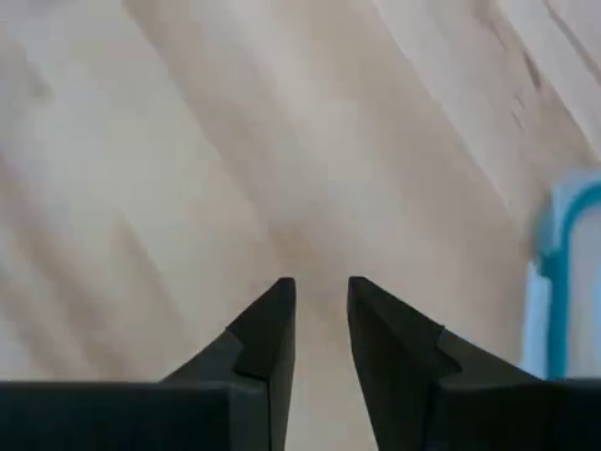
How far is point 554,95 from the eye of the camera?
170 mm

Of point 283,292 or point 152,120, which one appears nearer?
point 283,292

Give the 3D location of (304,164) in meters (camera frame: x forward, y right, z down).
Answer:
(0.164, 0.001, -0.024)

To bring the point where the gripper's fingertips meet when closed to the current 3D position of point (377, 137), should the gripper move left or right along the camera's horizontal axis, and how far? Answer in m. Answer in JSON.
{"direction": "right", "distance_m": 0.025}

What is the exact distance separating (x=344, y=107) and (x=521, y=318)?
11.1 centimetres

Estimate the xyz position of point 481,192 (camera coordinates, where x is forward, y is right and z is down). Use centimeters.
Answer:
(16.6, 7.3, -1.3)

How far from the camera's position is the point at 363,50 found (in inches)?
6.63

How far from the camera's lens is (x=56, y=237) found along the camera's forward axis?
0.157 metres

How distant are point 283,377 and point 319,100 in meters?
0.123

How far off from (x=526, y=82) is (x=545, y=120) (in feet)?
0.058

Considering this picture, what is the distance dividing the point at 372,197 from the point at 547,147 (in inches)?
2.93

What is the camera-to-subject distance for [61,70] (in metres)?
0.161

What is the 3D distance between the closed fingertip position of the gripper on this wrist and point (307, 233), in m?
0.055

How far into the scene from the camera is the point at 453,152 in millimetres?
167

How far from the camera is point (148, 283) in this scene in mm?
157

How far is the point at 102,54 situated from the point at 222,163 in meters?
0.068

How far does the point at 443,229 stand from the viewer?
0.165m

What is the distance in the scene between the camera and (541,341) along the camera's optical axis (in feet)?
0.553

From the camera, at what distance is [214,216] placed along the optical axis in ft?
0.524

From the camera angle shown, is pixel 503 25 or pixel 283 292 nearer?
pixel 283 292

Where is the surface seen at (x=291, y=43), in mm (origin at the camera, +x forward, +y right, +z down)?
(167, -4, -75)

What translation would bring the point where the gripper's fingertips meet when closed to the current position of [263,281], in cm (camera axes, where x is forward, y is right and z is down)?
(5.0, -2.0, 0.3)

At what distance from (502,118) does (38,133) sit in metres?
0.190

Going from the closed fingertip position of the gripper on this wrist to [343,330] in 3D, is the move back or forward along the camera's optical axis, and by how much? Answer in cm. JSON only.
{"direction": "forward", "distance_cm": 5.2}
